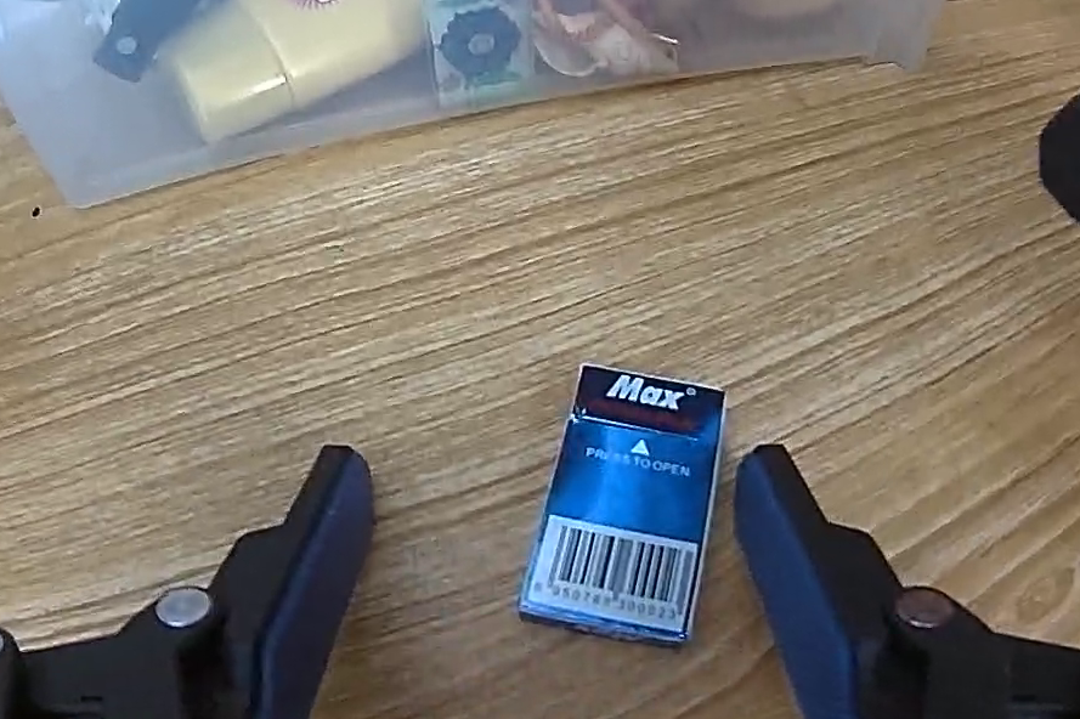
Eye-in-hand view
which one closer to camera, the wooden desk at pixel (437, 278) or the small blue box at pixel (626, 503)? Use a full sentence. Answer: Between the wooden desk at pixel (437, 278) and the small blue box at pixel (626, 503), the one that comes first in depth is the small blue box.
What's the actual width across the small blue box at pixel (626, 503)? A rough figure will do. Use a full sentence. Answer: The small blue box at pixel (626, 503) has a width of 3 cm.
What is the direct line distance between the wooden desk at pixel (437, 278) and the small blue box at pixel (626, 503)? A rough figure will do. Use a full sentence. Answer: The real-world distance between the wooden desk at pixel (437, 278) and the small blue box at pixel (626, 503) is approximately 6 cm.
